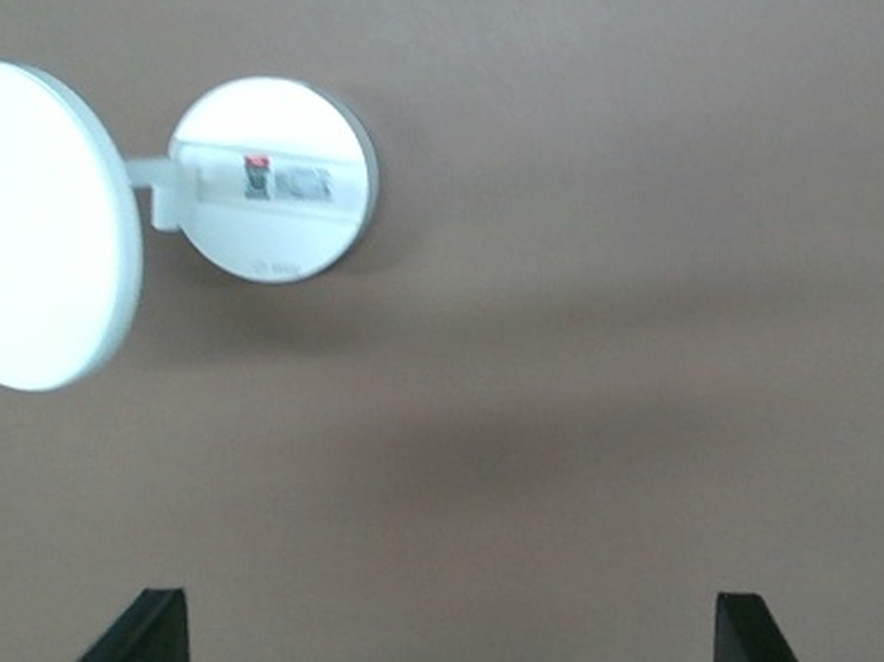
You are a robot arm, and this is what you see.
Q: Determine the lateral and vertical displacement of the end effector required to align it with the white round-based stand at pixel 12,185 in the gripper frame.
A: Left: 6.4 inches and up: 3.2 inches.
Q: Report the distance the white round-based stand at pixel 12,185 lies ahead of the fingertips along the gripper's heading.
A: 5.9 inches.
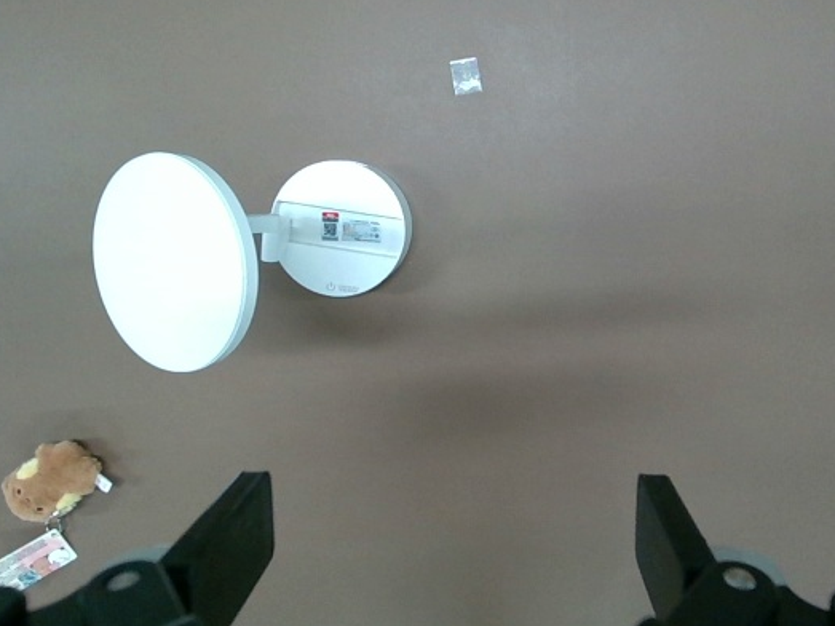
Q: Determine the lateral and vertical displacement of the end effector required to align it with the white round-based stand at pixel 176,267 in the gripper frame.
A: Left: 6.2 inches and up: 1.6 inches.
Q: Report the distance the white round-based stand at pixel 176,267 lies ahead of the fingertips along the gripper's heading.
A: 6.3 inches.
